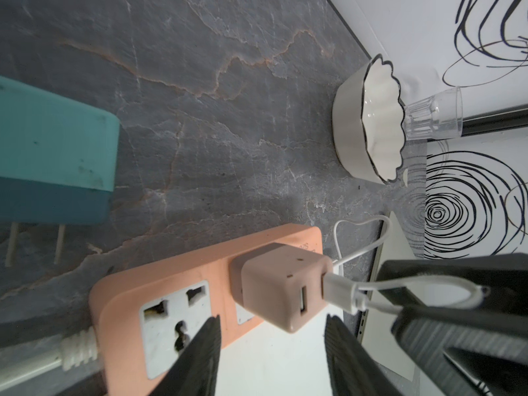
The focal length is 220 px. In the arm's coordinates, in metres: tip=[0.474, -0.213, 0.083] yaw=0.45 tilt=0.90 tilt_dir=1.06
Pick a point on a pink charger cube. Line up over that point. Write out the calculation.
Pink charger cube: pixel (283, 284)
Where the gripper would land: (218, 296)
Offset right in the image: about 0.006 m
Offset up in the image: about 0.015 m
Image right, in the arm's axes = (cos(yaw), sin(yaw)) = (cos(0.45), sin(0.45)) = (0.900, 0.435)
Image up, in the arm's axes = (-sin(yaw), cos(yaw)) = (-0.435, 0.900)
Move = offset right * image right + offset up * image up = 0.006 * (0.900, 0.435) + 0.015 * (-0.435, 0.900) = (-0.001, 0.016) m
Goal = tip + move = (0.474, -0.213) + (-0.001, 0.016) = (0.473, -0.197) m
Distance to move = sqrt((-0.001)^2 + 0.016^2) = 0.016 m
Already lined up (within 0.02 m)? 0.016 < 0.02, so yes
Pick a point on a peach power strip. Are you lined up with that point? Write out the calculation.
Peach power strip: pixel (116, 301)
Where the gripper would land: (218, 296)
Offset right in the image: about -0.047 m
Offset up in the image: about 0.011 m, after correcting for the viewing angle (in raw pixels, the point is below the landing spot)
Image right, in the arm's axes = (cos(yaw), sin(yaw)) = (cos(0.45), sin(0.45)) = (0.900, 0.435)
Image up, in the arm's axes = (-sin(yaw), cos(yaw)) = (-0.435, 0.900)
Move = offset right * image right + offset up * image up = -0.047 * (0.900, 0.435) + 0.011 * (-0.435, 0.900) = (-0.047, -0.011) m
Goal = tip + move = (0.474, -0.213) + (-0.047, -0.011) = (0.427, -0.224) m
Distance to move = sqrt((-0.047)^2 + (-0.011)^2) = 0.048 m
Lined up (within 0.02 m)? 0.048 >= 0.02, so no
